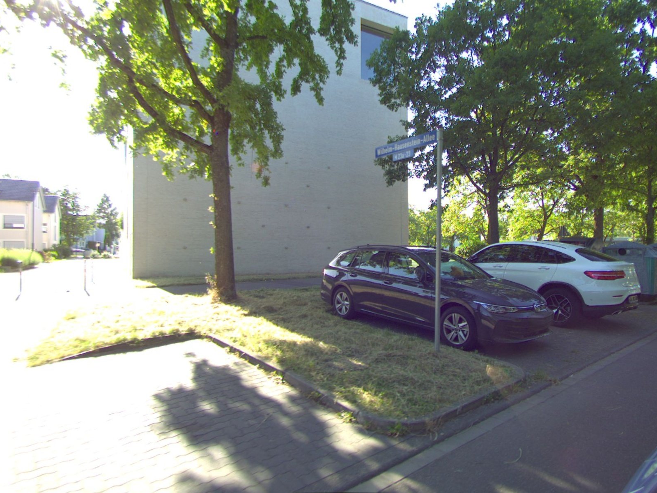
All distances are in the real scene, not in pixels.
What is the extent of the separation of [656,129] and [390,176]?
922cm

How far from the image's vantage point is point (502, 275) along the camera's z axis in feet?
23.1

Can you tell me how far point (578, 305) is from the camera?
735 centimetres

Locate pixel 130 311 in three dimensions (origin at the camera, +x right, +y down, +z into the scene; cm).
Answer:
(-382, 121, 809)

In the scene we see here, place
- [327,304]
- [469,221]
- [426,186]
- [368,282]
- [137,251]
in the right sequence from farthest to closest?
1. [469,221]
2. [137,251]
3. [426,186]
4. [327,304]
5. [368,282]

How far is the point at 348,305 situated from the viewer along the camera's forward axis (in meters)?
8.07

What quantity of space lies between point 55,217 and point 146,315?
247ft

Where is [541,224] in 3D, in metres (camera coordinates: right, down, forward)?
(20.35, -2.02, 38.03)

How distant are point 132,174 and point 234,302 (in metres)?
13.2

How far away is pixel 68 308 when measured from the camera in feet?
30.3

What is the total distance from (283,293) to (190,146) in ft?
12.9

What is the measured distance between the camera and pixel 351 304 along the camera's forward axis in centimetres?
795

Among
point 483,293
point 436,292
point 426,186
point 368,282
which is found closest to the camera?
point 483,293

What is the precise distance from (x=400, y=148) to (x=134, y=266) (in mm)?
16761

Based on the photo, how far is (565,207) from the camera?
38.8 m

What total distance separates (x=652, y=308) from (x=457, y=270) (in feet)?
20.9

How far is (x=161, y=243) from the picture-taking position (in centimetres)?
1957

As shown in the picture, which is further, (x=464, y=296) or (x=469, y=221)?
(x=469, y=221)

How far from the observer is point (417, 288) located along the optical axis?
6.59 metres

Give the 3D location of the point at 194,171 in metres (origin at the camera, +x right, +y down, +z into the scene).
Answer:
(-2.91, -1.56, 8.97)

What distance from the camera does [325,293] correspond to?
878 cm

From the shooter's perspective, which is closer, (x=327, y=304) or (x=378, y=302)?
(x=378, y=302)

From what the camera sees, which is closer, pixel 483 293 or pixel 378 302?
pixel 483 293
